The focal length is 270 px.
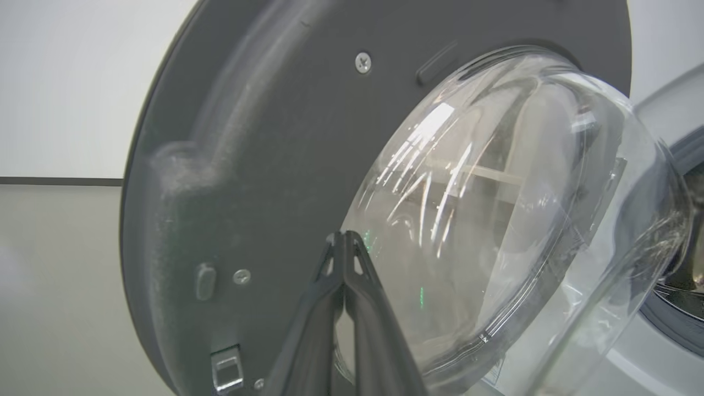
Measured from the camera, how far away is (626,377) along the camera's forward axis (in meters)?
0.36

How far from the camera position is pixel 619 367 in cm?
36.8

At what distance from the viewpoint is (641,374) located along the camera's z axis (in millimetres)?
352

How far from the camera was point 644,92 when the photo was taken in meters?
0.28

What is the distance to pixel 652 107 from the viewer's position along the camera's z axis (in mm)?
278

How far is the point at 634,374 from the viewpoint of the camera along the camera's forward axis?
1.172 feet

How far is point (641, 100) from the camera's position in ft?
0.92
